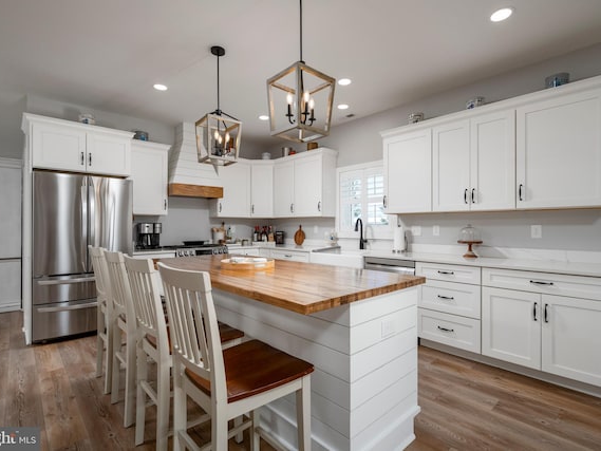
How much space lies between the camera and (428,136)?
3468mm

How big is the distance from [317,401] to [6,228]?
577 cm

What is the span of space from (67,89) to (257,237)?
3.34m

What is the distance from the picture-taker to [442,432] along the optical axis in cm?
193

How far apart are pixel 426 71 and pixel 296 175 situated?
8.16 ft

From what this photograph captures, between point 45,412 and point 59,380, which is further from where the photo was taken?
point 59,380

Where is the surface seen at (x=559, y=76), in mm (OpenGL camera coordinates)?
(2189, 1259, -2712)

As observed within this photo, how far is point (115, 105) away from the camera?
4118mm

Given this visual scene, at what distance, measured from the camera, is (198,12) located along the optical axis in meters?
2.35

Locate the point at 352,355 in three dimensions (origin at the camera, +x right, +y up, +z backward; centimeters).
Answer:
(23, -59, -146)

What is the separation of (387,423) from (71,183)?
380 cm

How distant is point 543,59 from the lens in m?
2.95

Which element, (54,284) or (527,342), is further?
(54,284)

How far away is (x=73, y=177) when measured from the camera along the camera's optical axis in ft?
11.8

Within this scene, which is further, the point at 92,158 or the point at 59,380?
the point at 92,158

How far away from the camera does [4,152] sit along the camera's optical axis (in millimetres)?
6693

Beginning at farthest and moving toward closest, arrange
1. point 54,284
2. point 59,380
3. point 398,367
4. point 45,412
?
1. point 54,284
2. point 59,380
3. point 45,412
4. point 398,367

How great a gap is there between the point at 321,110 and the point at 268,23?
1.88 meters

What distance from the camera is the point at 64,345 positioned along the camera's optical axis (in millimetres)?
3448

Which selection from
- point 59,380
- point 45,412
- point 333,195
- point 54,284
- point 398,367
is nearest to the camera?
point 398,367

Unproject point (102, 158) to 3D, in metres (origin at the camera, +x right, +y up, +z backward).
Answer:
(-2.34, 0.79, -3.88)

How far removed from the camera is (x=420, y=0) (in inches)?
87.0

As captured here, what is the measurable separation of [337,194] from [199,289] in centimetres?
394
